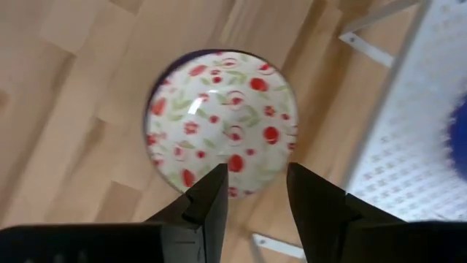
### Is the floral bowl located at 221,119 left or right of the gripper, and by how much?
2.6 centimeters left.

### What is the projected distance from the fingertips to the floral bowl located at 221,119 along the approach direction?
12.1 centimeters.

